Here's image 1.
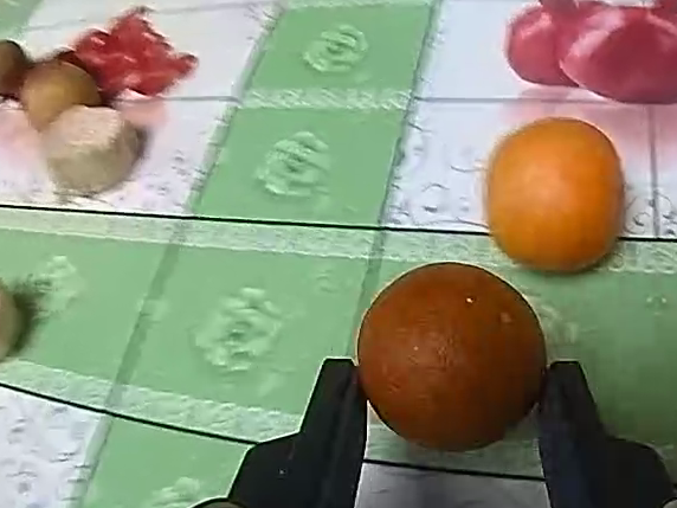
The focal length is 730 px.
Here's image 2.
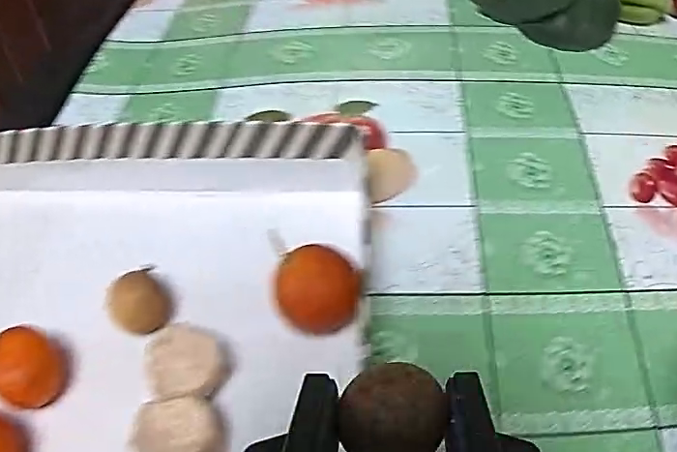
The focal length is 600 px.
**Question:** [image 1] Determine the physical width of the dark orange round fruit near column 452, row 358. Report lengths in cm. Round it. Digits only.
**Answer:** 3

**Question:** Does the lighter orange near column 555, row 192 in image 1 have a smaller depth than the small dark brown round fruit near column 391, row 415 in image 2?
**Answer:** No

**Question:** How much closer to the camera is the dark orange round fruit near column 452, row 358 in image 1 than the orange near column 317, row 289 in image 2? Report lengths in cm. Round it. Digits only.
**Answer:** 10

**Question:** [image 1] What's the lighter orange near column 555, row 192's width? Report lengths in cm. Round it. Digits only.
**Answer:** 3

